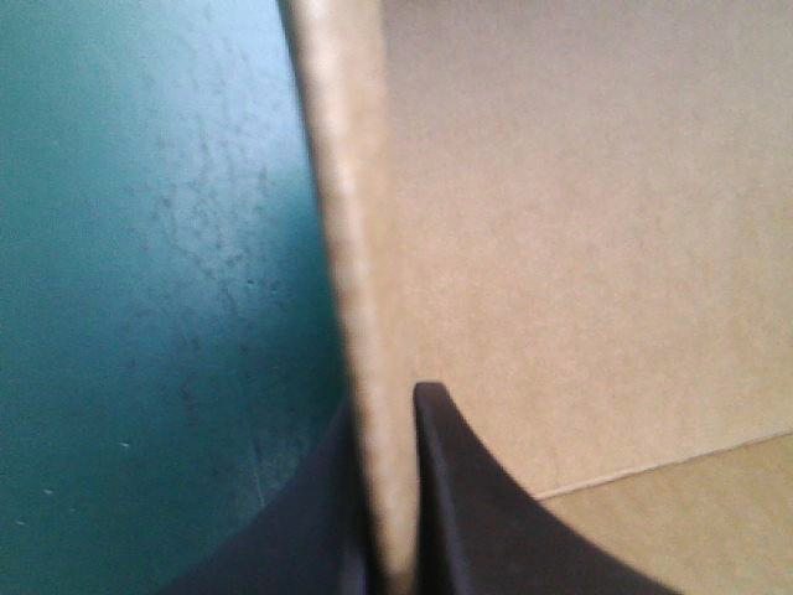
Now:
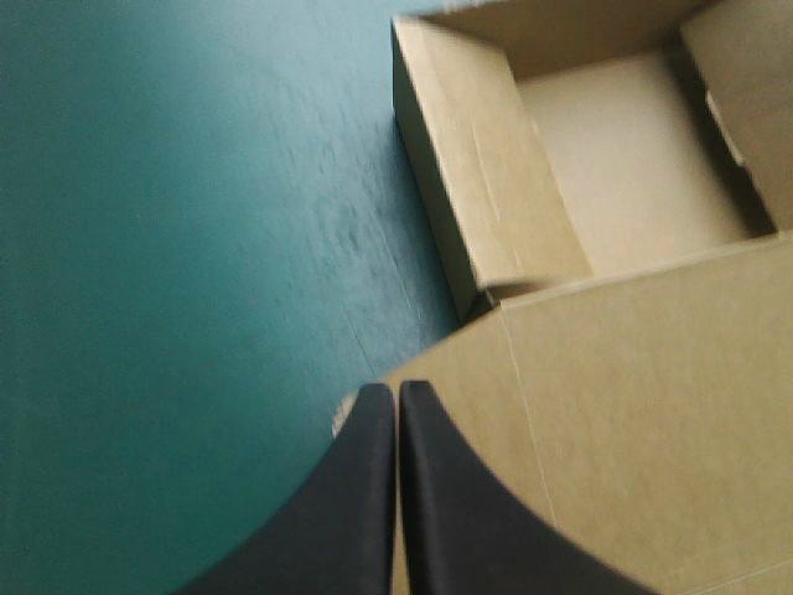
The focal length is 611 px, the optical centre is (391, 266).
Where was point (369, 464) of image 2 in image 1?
on the gripper
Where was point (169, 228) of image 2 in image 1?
out of view
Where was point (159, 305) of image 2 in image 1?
out of view
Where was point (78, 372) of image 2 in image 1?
out of view
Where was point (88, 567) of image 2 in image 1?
out of view
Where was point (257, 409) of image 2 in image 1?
out of view
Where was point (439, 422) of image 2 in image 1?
on the gripper
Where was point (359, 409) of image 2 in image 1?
on the gripper
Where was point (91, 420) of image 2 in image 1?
out of view
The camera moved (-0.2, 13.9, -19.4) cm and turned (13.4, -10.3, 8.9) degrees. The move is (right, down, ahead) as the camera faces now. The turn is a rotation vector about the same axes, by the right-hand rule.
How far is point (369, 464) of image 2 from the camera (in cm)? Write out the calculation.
Same point in image 1: it moves with the camera, so can't triangulate
Depth by eye ≈ 8.6 cm
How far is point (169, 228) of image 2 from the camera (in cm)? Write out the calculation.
Same point in image 1: out of view, so can't triangulate
Depth by eye ≈ 42.2 cm
